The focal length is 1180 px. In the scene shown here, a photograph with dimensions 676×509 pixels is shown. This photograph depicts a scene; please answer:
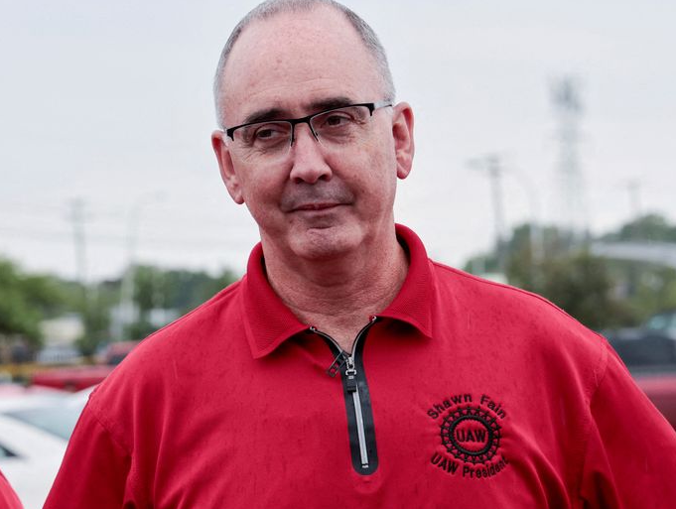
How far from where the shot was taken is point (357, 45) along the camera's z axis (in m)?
2.61

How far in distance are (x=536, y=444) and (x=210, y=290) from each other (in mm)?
63496

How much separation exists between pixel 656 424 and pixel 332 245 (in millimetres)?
795

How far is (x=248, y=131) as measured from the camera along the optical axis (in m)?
2.55

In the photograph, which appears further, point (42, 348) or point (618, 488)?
point (42, 348)

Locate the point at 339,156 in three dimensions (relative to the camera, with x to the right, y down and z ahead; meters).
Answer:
(0.00, -0.21, 2.51)

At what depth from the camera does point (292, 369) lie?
2.51 meters

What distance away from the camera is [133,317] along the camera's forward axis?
5840 centimetres

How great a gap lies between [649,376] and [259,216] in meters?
9.65

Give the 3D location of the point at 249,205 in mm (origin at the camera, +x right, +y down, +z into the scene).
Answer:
(-193, -106, 2577)

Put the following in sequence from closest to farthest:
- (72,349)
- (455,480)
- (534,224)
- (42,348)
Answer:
(455,480) → (534,224) → (42,348) → (72,349)

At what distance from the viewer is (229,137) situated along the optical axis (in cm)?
261

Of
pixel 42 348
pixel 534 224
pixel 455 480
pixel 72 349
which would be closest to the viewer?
pixel 455 480

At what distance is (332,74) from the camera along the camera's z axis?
100 inches

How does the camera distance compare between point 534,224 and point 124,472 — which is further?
point 534,224

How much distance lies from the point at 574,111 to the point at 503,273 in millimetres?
14527

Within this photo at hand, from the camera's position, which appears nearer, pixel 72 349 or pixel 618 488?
pixel 618 488

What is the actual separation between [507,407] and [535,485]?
0.56ft

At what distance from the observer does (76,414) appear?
8.79 metres

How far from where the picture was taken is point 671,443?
2525 mm

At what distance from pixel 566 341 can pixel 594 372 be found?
0.09 meters

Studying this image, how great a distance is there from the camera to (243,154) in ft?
8.43

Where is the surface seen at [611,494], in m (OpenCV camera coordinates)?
(0.58, 0.51, 2.50)
